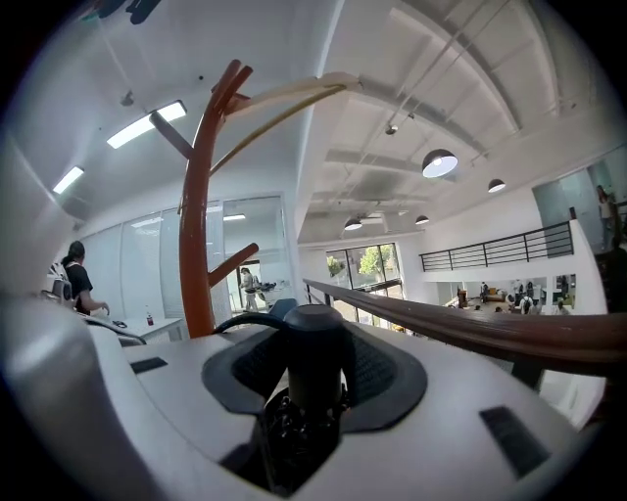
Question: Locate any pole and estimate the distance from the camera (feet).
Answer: (x=197, y=245), 0.5 ft

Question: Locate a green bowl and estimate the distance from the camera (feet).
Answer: I can't see the green bowl here.

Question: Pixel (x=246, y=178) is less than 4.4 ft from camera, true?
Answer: No

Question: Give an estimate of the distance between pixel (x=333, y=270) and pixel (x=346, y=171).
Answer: 12.0 ft

